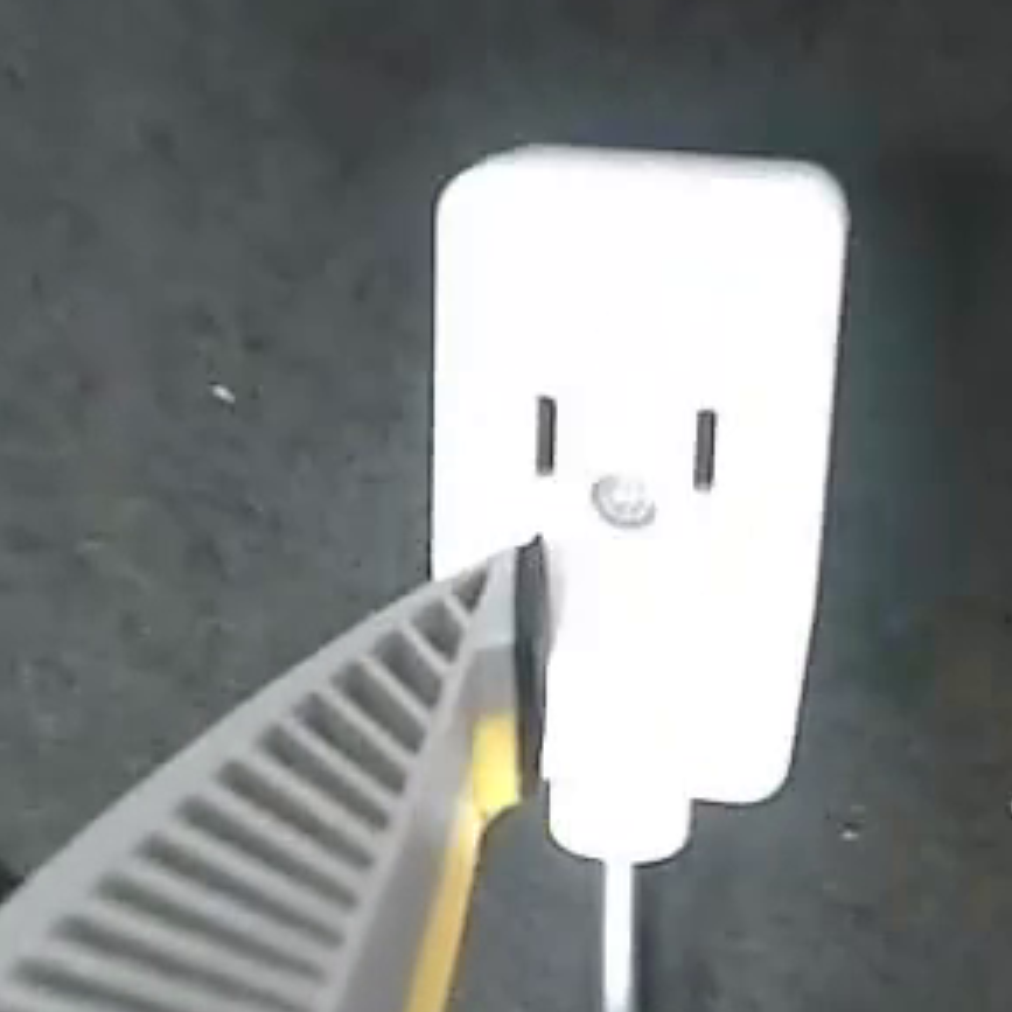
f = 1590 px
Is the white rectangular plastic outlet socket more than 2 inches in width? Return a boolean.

False

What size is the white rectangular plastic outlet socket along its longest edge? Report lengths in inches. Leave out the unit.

2.2

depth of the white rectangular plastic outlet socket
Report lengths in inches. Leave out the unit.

4.7

